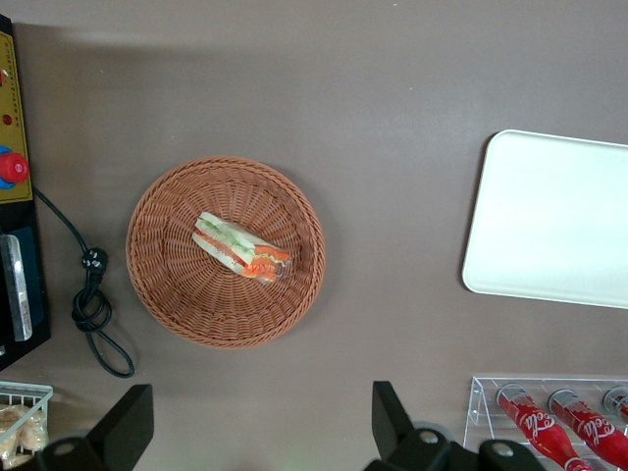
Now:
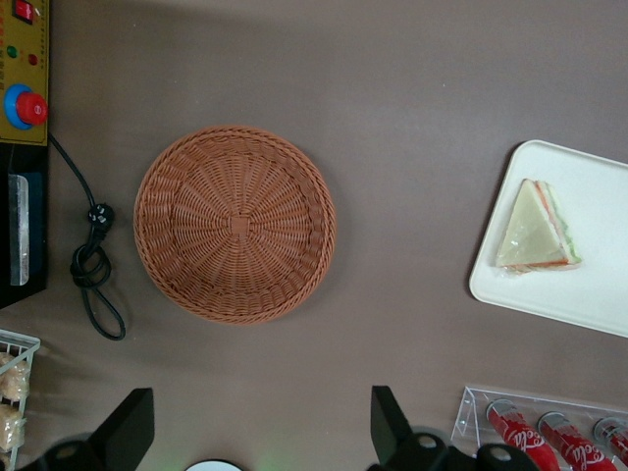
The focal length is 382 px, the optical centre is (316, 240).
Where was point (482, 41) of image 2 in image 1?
[442, 41]
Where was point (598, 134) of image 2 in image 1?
[567, 116]
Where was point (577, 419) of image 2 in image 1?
[586, 393]
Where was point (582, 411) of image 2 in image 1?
[590, 385]
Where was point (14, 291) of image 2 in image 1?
[20, 346]
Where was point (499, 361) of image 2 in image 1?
[502, 348]
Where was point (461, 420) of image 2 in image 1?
[473, 410]
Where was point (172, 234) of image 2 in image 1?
[166, 268]
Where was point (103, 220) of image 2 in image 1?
[97, 264]
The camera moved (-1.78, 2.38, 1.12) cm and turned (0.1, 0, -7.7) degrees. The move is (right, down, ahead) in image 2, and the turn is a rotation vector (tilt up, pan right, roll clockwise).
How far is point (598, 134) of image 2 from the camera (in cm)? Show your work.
Match in image 1: (567, 116)
Lens distortion: small
Corrected for the turn = (567, 116) rotated by (-0.1, 0, 7.7) degrees = (581, 151)
Parallax in x = 581 - 598 = -17 px
Pixels from centre = 581 - 316 = 265 px
Depth = (focal length * move right - pixels from centre * move ahead) / parallax = (382 * (-1.78) - 265 * 1.12) / (-17) = (-679.96 - 296.8) / (-17) = -976.76 / (-17) = 57.5 cm
